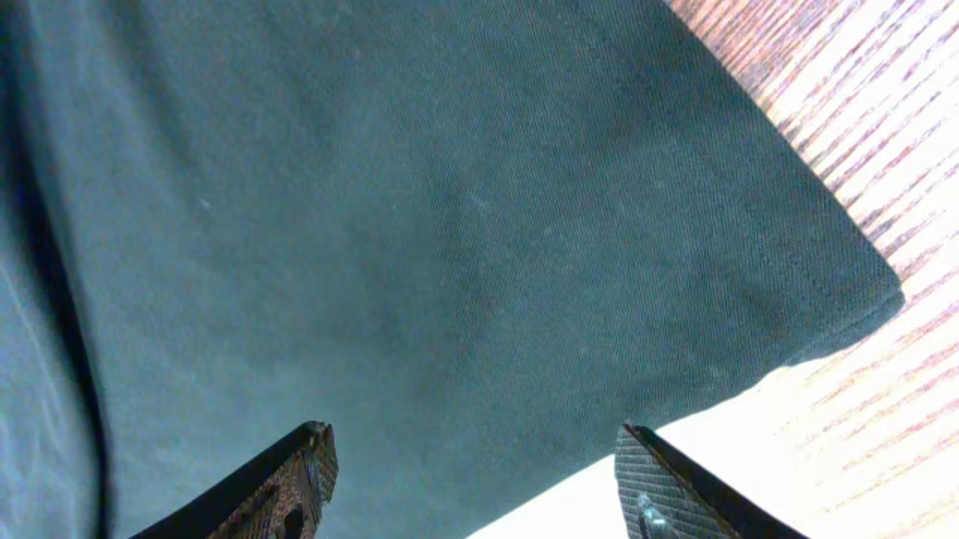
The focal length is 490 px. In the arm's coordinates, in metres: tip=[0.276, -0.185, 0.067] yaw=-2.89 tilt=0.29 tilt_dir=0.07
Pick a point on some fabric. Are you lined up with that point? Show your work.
Fabric: pixel (451, 226)
Where the gripper would land: (541, 290)
Error right in the image: about -0.031 m
Error up in the image: about 0.019 m
Image right, in the arm's axes = (cos(yaw), sin(yaw)) = (cos(-2.89), sin(-2.89)) = (-0.969, -0.249)
Image up, in the arm's axes = (-sin(yaw), cos(yaw)) = (0.249, -0.969)
Move = error right * image right + error up * image up = -0.031 * (-0.969, -0.249) + 0.019 * (0.249, -0.969) = (0.035, -0.011) m
Goal = tip + move = (0.276, -0.185) + (0.035, -0.011) = (0.311, -0.196) m
Length of the move = sqrt(0.035^2 + (-0.011)^2) = 0.037 m
Lined up (within 0.02 m)? 0.037 >= 0.02, so no
